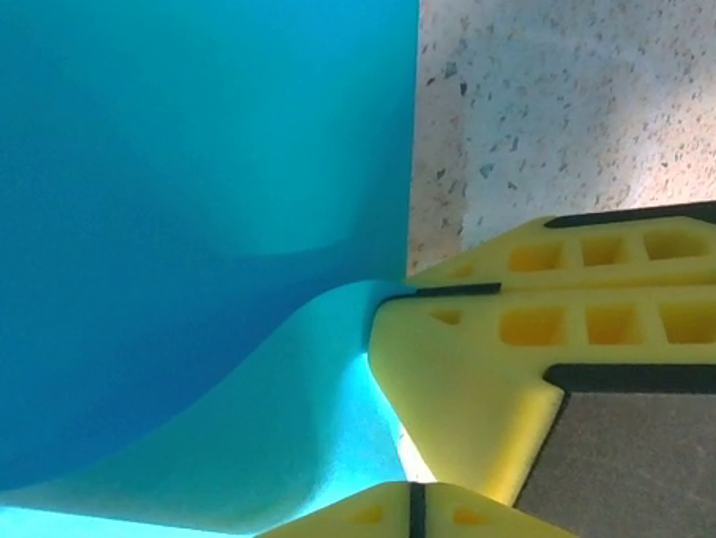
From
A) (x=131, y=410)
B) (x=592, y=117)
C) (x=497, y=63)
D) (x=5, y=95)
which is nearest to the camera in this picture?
(x=5, y=95)

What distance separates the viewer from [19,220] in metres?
0.074

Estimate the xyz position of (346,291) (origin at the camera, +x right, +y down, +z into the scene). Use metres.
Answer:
(-0.002, 0.004, 0.108)

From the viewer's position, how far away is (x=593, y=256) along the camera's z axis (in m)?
0.111

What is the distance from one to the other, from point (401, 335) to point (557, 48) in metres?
0.074

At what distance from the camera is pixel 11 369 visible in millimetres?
79

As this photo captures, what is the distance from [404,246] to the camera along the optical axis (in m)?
0.122

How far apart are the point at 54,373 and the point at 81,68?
0.039m

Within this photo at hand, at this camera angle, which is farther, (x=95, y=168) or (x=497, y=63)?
(x=497, y=63)

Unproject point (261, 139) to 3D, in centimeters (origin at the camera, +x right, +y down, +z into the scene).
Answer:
(-1.4, -1.9, 9.1)

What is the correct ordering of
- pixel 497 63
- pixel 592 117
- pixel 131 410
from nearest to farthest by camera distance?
pixel 131 410, pixel 497 63, pixel 592 117

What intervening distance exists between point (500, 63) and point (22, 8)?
83 millimetres

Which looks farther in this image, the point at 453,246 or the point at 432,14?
the point at 453,246

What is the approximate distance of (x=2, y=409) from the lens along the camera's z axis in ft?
0.263

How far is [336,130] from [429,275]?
31 millimetres

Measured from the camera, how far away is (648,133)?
177mm

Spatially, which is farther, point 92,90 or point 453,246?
point 453,246

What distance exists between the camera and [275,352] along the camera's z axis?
4.19 inches

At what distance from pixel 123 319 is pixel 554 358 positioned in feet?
0.197

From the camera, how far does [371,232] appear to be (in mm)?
113

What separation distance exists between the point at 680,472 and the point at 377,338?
0.053m

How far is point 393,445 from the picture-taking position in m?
0.136

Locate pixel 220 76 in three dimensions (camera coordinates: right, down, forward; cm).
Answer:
(-1.8, -2.5, 8.4)
